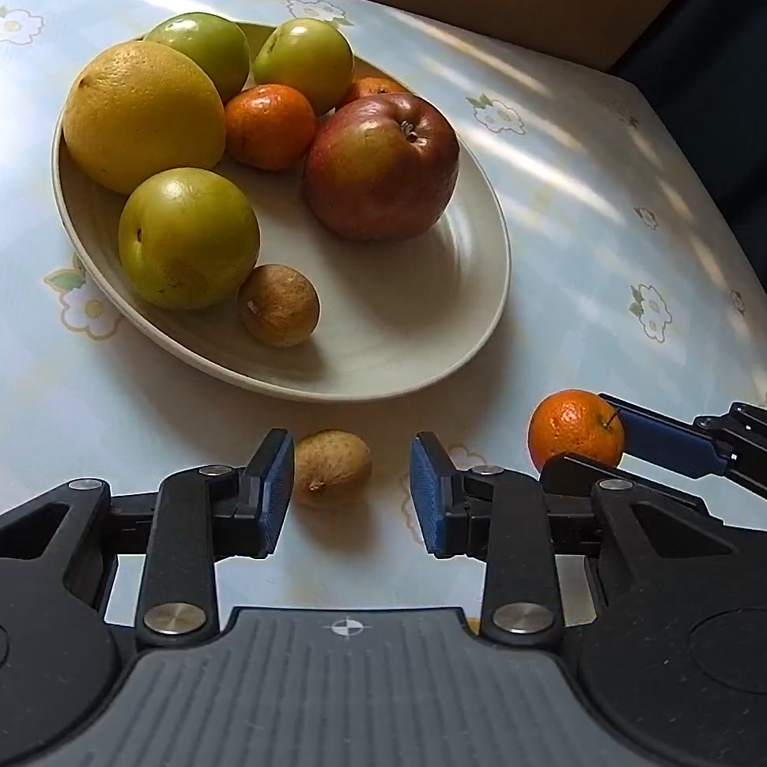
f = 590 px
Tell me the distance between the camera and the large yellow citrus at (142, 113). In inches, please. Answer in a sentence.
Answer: In this image, the depth of the large yellow citrus at (142, 113) is roughly 6.9 in.
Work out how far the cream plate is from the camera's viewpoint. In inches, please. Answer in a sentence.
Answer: From where the picture was taken, the cream plate is about 9.7 in away.
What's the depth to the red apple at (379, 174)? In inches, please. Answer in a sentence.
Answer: The photo places the red apple at (379, 174) at a depth of 8.3 in.
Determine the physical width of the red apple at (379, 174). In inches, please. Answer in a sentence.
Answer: From the image, the width of the red apple at (379, 174) is estimated at 2.4 in.
